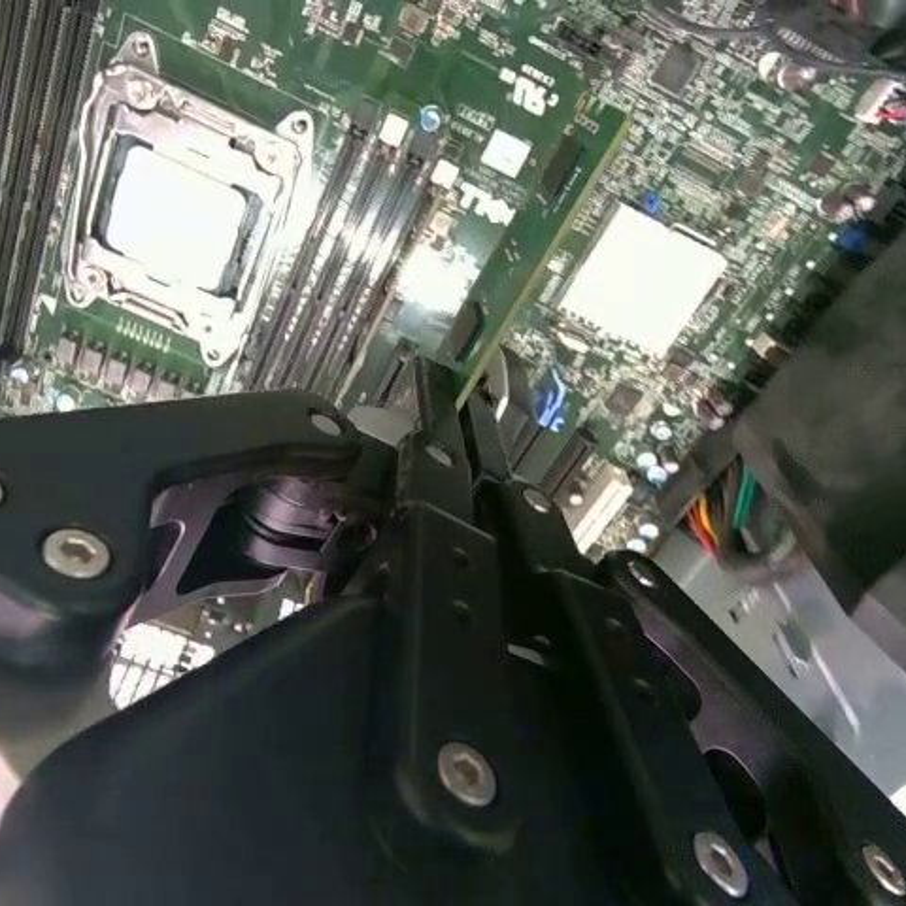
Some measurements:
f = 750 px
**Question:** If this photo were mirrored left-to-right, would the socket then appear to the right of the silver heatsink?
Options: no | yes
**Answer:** yes

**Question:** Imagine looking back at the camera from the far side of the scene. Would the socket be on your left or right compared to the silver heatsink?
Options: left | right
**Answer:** right

